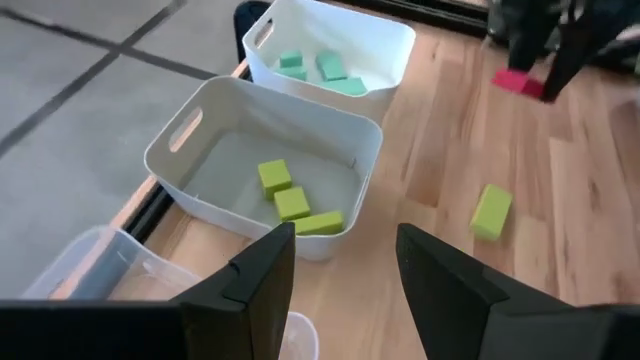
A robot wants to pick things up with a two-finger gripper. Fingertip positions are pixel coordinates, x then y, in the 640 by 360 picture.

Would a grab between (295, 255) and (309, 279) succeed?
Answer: No

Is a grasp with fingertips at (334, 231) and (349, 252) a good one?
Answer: Yes

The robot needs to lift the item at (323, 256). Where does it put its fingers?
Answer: [[326, 234], [341, 257]]

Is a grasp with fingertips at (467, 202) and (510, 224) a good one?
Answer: Yes

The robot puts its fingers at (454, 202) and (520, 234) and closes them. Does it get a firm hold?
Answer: Yes

